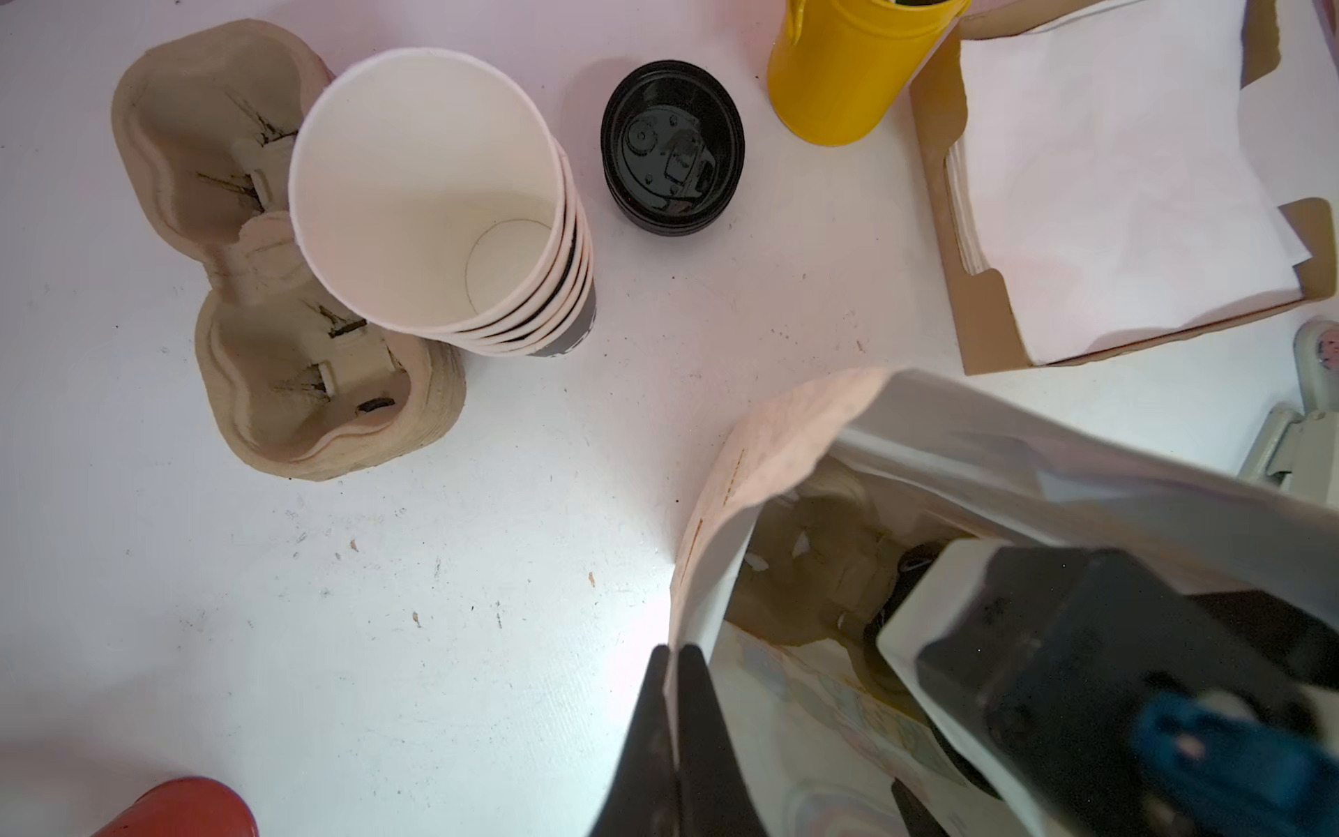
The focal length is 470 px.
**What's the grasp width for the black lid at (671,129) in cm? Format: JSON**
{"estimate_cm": 9}

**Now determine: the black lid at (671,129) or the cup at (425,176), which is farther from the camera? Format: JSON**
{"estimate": "black lid"}

